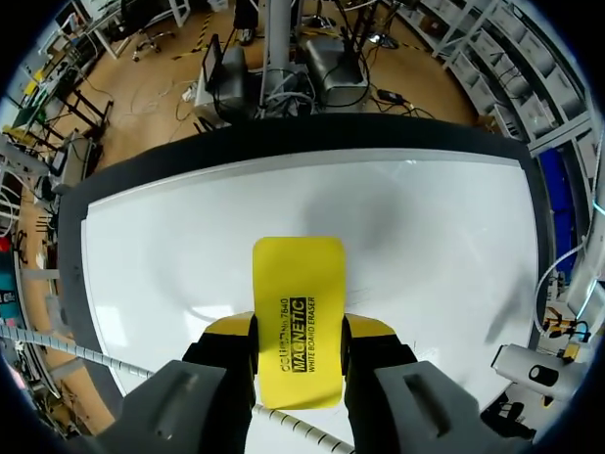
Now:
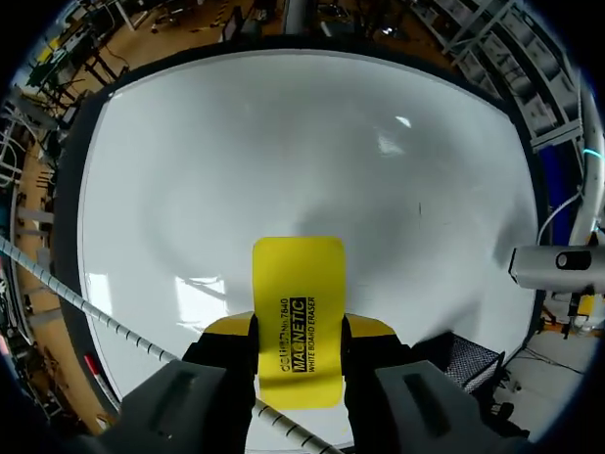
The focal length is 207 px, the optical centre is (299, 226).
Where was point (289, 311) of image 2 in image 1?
moved
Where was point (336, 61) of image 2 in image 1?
[337, 174]
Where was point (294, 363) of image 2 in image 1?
moved
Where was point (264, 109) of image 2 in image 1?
hidden
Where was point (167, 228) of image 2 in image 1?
hidden
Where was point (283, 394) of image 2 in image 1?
moved
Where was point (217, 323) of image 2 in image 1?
on the gripper
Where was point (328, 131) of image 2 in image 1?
hidden
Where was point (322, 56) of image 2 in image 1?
[319, 168]
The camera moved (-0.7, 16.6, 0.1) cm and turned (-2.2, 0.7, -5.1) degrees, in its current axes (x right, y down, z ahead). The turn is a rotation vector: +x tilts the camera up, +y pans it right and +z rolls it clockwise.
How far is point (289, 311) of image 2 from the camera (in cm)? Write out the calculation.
In image 1: it moved, so can't triangulate
Depth by eye ≈ 9.6 cm
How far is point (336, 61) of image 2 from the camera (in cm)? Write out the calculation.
In image 1: (337, 174)
Lens distortion: too large to triangulate
Depth by eye ≈ 21.2 cm
